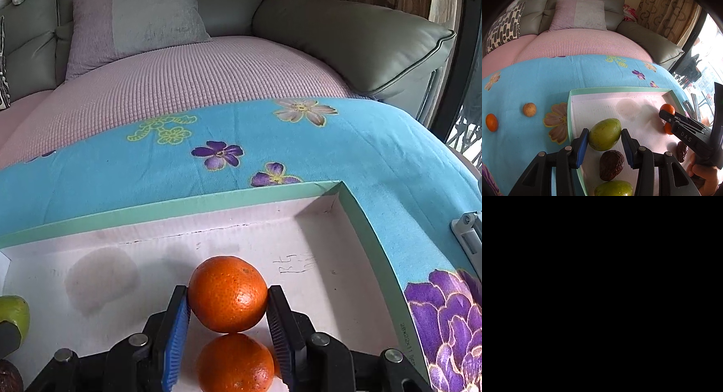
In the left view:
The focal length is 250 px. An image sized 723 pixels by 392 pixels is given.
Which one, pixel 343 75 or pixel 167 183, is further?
pixel 343 75

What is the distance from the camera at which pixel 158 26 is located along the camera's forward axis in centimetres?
51.4

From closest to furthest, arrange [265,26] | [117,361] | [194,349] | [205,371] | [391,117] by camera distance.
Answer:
[117,361] → [205,371] → [194,349] → [391,117] → [265,26]

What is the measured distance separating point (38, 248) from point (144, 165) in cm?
12.3

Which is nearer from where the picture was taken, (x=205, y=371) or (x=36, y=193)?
(x=205, y=371)

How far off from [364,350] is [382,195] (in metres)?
0.129

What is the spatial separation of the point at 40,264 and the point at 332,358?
20.7 centimetres

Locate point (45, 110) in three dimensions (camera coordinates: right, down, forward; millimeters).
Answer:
(-398, -197, 388)

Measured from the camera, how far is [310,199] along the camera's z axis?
16.8 centimetres

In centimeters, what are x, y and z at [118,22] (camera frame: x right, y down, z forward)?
(-30.3, -46.8, 48.7)

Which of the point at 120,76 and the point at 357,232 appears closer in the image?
the point at 357,232

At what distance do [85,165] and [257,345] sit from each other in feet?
0.802

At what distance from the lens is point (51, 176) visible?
0.227 m

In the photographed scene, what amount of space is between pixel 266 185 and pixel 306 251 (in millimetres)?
67

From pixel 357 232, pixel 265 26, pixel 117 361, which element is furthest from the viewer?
pixel 265 26

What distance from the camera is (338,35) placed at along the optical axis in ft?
1.352

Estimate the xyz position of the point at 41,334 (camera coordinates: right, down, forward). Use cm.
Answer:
(-13.5, 8.9, 11.0)

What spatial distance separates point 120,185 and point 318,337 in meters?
0.200

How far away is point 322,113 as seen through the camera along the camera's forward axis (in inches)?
11.41

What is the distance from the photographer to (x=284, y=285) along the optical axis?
142 mm

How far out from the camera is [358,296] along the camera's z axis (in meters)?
0.134

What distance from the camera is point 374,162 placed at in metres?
0.226

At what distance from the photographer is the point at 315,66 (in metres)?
0.420
